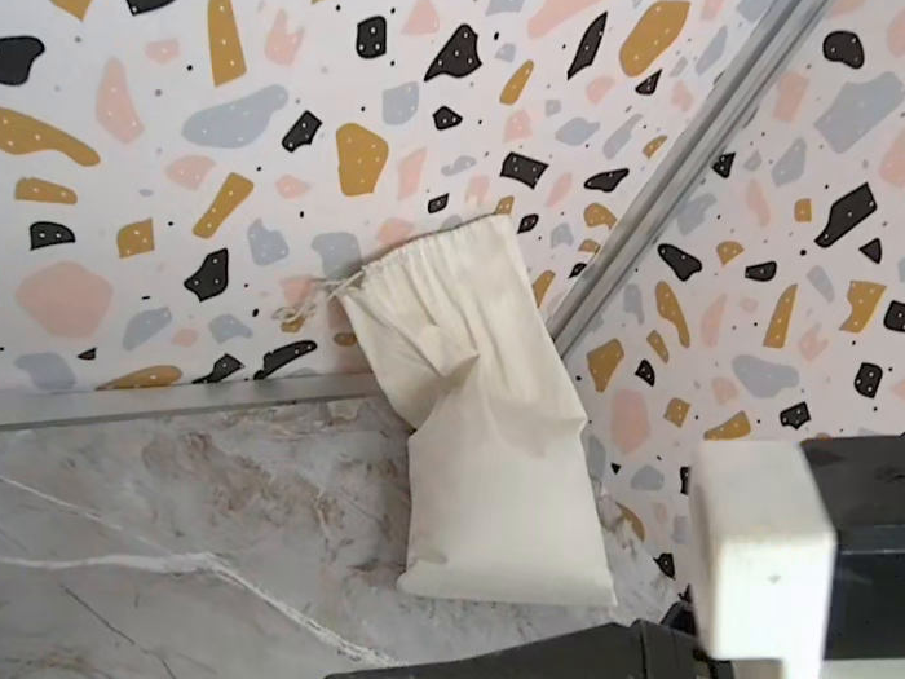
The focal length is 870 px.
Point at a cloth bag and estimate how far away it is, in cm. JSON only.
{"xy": [504, 536], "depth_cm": 62.2}
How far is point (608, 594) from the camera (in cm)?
68.3
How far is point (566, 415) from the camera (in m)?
0.687
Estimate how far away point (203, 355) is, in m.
0.645
